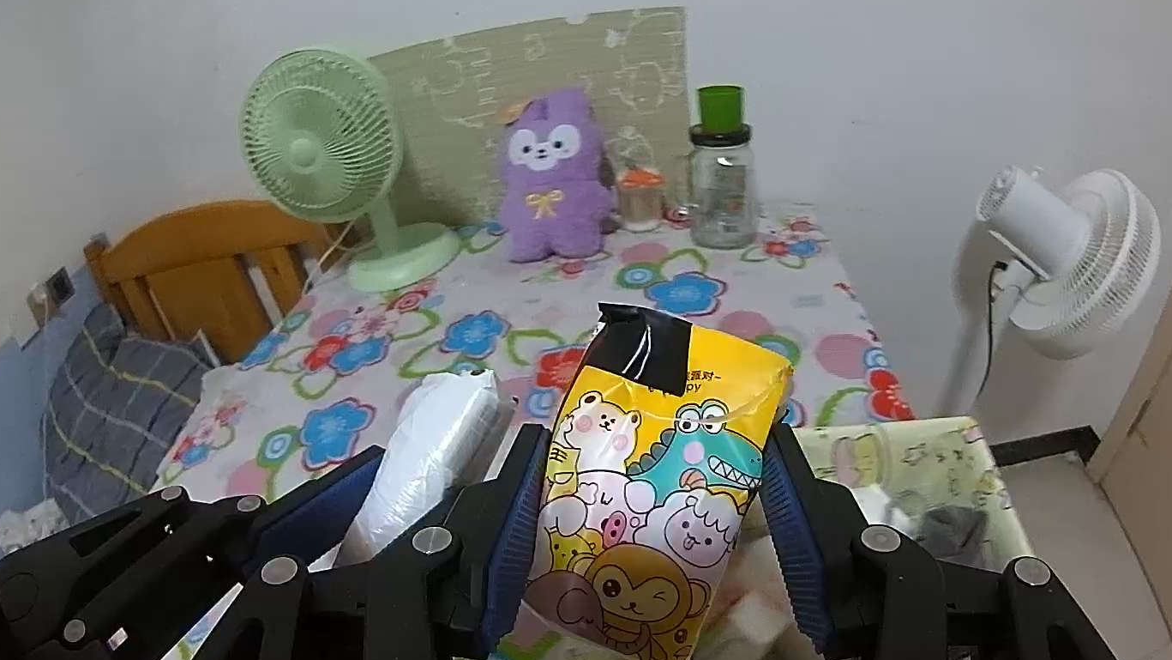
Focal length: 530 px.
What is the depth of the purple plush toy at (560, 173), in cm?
67.2
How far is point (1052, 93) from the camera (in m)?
0.613
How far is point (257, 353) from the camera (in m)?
0.525
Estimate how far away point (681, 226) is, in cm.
69.7
